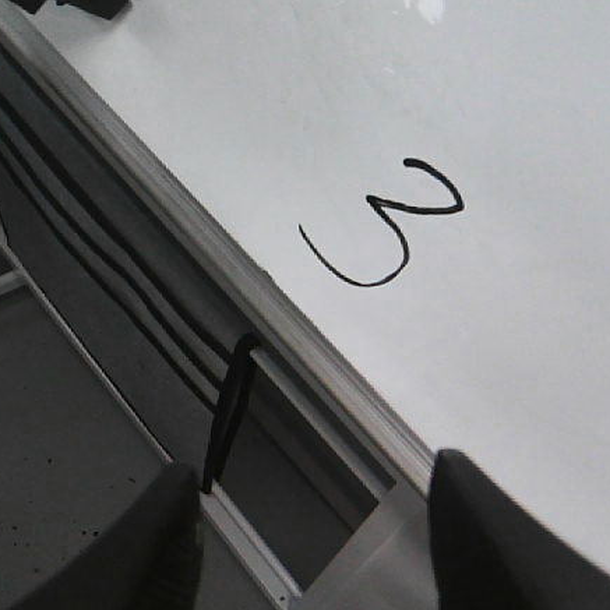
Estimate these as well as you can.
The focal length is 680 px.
side-to-side offset of the whiteboard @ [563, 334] from fingertips
A. right by 10.7 cm
B. left by 10.7 cm
-> A
How much more forward travel do the fingers need to be level with the whiteboard?
A. 17.4 cm
B. 28.8 cm
-> A
